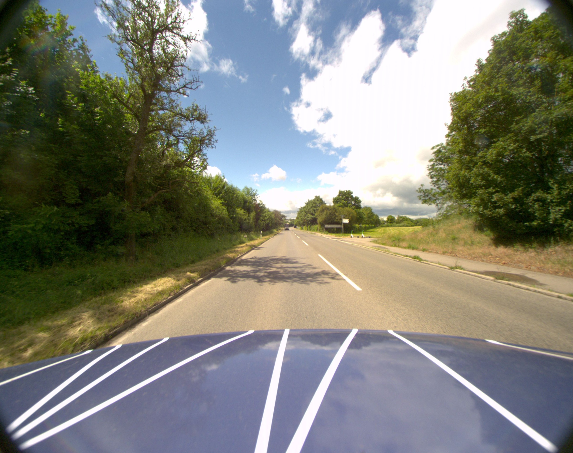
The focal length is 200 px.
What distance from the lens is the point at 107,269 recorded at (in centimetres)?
659

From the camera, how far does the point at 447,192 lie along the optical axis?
52.9 ft

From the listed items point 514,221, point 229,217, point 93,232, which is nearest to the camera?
point 93,232

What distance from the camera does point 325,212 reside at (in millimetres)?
52627

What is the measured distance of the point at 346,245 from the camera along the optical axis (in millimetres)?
17846

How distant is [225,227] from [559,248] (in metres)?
21.6

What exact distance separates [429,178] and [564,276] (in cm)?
1370

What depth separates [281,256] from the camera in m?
11.6

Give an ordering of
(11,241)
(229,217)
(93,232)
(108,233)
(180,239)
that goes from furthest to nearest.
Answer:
(229,217) → (180,239) → (108,233) → (93,232) → (11,241)

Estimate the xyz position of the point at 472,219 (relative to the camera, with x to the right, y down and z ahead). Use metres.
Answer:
(11.93, -0.58, 13.00)

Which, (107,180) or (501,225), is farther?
(501,225)

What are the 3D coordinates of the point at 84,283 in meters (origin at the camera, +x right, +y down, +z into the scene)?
(-4.72, 1.26, 4.68)

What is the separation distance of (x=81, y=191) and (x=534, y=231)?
16197 mm

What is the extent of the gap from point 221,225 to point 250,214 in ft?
53.9

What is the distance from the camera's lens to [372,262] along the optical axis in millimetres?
9698

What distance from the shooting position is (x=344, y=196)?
70.2 meters

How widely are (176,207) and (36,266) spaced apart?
20.8ft

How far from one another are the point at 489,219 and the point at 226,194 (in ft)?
77.1

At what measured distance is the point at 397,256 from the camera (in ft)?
37.2

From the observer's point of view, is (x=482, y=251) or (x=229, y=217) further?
(x=229, y=217)

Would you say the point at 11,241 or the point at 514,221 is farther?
the point at 514,221

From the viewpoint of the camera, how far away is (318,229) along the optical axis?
224 feet

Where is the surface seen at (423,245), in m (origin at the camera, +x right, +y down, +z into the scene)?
(8.82, 1.11, 13.07)
